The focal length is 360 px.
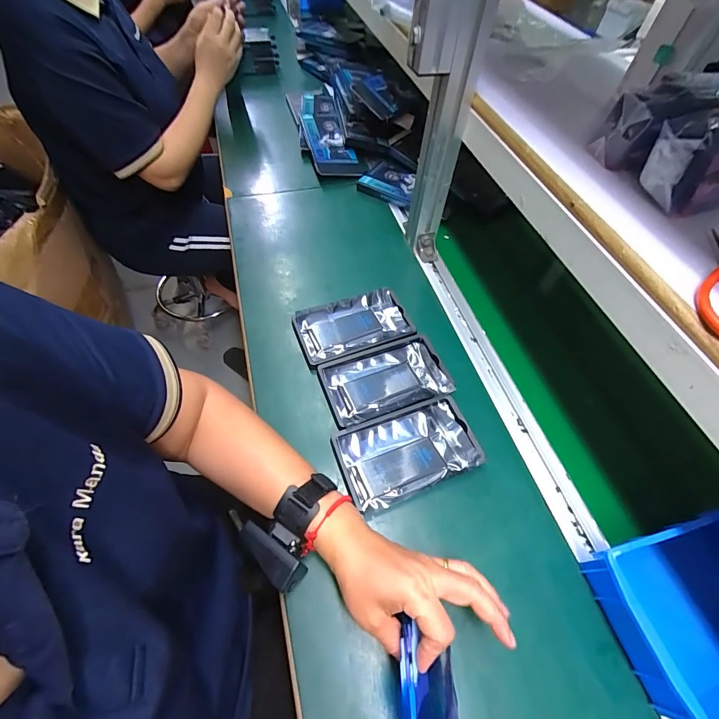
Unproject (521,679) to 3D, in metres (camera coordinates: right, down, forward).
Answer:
(0.143, 0.283, 0.321)

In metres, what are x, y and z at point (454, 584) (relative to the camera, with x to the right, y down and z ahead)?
(0.076, 0.182, 0.293)

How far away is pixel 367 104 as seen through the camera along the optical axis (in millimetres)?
674

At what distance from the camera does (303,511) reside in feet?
1.07

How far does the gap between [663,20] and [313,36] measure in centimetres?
80.6

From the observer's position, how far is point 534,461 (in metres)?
0.43

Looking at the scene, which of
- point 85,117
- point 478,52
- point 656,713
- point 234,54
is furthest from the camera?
point 234,54

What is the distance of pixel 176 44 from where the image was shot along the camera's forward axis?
2.608ft

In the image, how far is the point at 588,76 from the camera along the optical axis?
0.48 metres

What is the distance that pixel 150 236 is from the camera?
897mm

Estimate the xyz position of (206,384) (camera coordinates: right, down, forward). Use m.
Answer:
(-0.157, 0.025, 0.372)

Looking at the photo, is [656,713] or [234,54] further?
[234,54]

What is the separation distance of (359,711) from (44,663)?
0.845 ft

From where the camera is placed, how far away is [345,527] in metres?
0.33

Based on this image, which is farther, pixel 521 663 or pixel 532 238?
pixel 532 238

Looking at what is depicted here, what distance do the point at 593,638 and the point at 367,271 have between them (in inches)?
20.64

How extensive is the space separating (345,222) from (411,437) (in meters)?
0.42

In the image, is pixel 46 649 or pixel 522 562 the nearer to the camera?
pixel 46 649

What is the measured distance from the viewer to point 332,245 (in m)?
0.63

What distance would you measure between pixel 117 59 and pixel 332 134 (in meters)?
0.39

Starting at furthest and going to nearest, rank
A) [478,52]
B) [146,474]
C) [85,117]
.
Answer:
[85,117] > [478,52] > [146,474]

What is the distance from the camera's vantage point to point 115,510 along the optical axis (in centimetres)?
23.1

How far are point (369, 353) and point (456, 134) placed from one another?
306mm
